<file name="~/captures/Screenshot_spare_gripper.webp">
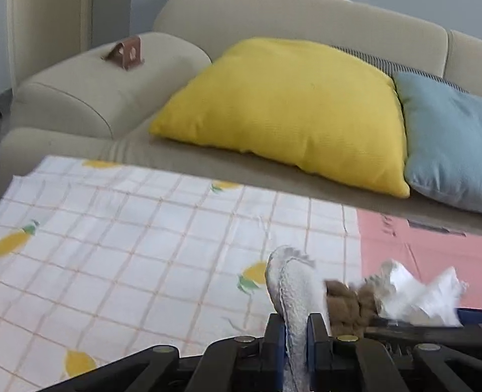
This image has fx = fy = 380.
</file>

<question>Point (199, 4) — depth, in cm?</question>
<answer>Point (199, 4) has a depth from the camera of 120.0 centimeters.</answer>
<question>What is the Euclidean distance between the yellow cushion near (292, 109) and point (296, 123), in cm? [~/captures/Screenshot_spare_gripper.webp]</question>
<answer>The actual distance between the yellow cushion near (292, 109) and point (296, 123) is close to 3.0 centimeters.</answer>
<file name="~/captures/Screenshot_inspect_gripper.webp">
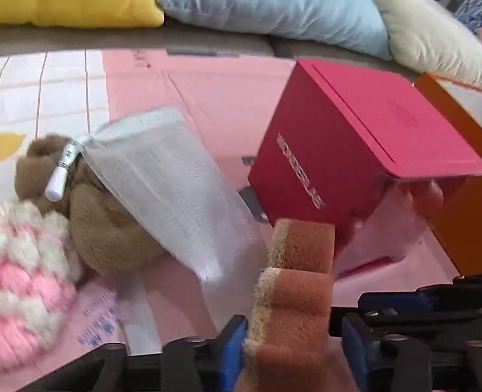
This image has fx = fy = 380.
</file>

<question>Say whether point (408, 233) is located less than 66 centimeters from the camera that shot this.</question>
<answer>Yes</answer>
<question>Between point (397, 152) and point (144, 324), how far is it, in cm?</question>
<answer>The straight-line distance between point (144, 324) and point (397, 152) is 18.4 centimeters.</answer>
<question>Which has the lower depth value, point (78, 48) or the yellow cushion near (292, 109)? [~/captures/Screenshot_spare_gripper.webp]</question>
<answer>Of point (78, 48) and the yellow cushion near (292, 109), nearest the camera position is the yellow cushion near (292, 109).</answer>
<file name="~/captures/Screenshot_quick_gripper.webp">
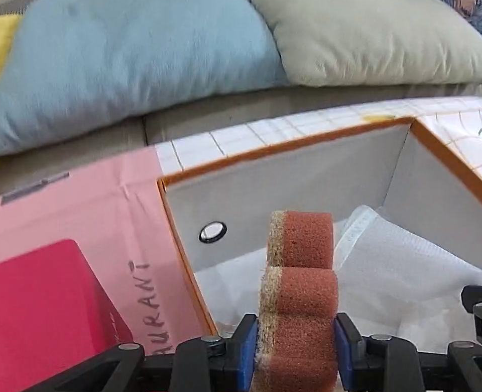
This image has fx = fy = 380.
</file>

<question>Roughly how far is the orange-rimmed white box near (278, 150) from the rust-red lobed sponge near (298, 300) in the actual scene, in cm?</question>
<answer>From the orange-rimmed white box near (278, 150) to the rust-red lobed sponge near (298, 300) it is 14.3 centimeters.</answer>
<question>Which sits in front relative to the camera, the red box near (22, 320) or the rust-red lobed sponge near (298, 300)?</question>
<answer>Checking the red box near (22, 320) against the rust-red lobed sponge near (298, 300), the one with less depth is the rust-red lobed sponge.</answer>
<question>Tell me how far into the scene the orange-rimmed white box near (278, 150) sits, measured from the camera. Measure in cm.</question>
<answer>In this image, the depth of the orange-rimmed white box near (278, 150) is roughly 26.3 centimeters.</answer>
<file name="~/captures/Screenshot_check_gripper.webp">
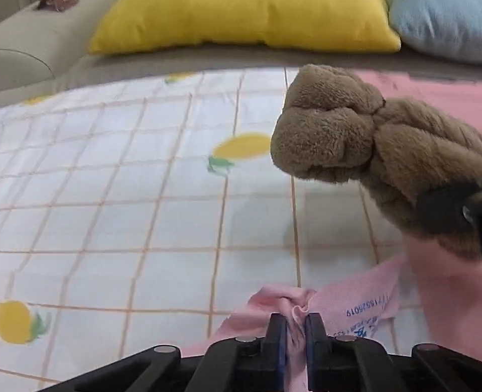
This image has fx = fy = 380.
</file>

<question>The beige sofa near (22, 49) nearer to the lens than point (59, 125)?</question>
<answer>No</answer>
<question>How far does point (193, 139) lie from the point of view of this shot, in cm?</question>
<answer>The distance between the camera and point (193, 139) comes out to 33.7 centimeters.</answer>
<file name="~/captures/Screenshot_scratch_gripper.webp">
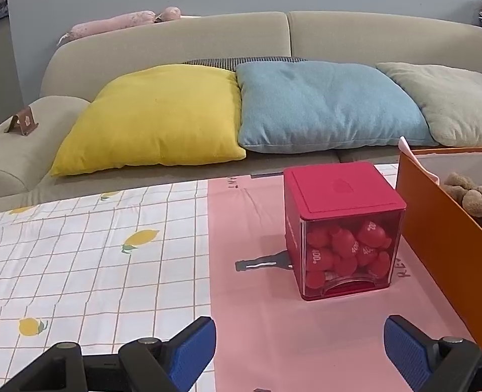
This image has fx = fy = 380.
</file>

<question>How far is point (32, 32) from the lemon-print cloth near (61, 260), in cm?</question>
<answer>Point (32, 32) and the lemon-print cloth near (61, 260) sit about 142.3 centimeters from each other.</answer>
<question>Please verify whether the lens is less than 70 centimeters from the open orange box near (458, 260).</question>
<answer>Yes</answer>
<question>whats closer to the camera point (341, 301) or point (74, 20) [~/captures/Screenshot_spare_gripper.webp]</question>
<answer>Between point (341, 301) and point (74, 20), the one closer to the camera is point (341, 301).</answer>
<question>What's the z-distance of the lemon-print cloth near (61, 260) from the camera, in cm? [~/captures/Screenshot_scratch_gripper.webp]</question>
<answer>Relative to the camera, the lemon-print cloth near (61, 260) sits at a depth of 55.1 centimeters.</answer>
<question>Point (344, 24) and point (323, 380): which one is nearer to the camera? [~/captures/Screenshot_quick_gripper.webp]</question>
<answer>In the depth comparison of point (344, 24) and point (323, 380), the closer one is point (323, 380).</answer>
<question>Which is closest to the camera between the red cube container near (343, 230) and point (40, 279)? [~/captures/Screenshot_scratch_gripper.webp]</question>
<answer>Weighing the red cube container near (343, 230) against point (40, 279) for camera distance, the nearer is the red cube container near (343, 230).</answer>
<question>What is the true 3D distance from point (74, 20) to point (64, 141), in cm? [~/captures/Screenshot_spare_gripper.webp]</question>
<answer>The estimated distance from point (64, 141) to point (74, 20) is 238.0 centimeters.</answer>
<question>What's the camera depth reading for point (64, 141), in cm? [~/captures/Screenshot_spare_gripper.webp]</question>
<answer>Along the camera's viewing axis, point (64, 141) is 70.7 centimeters out.</answer>
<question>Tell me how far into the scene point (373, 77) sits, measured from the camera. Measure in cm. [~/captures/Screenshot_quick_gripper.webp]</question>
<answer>From where the picture was taken, point (373, 77) is about 49.8 centimeters away.</answer>
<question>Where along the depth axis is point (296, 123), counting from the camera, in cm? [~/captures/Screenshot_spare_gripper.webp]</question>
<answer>Point (296, 123) appears at a camera distance of 57.8 centimeters.</answer>
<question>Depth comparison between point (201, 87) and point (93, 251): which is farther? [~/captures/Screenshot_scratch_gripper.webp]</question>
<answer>Comparing point (93, 251) and point (201, 87), the more distant object is point (201, 87).</answer>
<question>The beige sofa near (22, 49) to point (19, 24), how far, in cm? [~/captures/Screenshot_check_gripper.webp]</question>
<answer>A straight line from the beige sofa near (22, 49) to point (19, 24) would be 12.9 centimeters long.</answer>
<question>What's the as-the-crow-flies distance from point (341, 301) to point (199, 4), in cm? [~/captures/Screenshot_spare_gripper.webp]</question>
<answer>The estimated distance from point (199, 4) to point (341, 301) is 120.7 centimeters.</answer>
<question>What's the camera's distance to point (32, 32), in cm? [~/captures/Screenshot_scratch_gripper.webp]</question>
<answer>In camera coordinates, point (32, 32) has a depth of 143.3 centimeters.</answer>
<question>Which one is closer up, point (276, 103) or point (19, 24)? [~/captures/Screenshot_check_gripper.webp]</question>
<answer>Between point (276, 103) and point (19, 24), the lens is nearest to point (276, 103).</answer>
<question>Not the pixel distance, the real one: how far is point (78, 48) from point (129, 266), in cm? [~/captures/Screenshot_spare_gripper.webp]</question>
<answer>The vector from point (78, 48) to point (129, 266) has a length of 283.4 centimeters.</answer>
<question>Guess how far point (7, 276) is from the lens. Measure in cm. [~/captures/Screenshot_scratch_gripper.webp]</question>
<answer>From the lens, point (7, 276) is about 52.8 centimeters away.</answer>
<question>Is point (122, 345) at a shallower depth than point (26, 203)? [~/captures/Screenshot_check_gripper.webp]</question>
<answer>Yes</answer>
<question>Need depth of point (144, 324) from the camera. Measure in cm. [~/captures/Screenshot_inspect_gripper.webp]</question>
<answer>The range from the camera to point (144, 324) is 21.7 centimeters.</answer>
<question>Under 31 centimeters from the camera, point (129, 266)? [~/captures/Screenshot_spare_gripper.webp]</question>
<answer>No</answer>
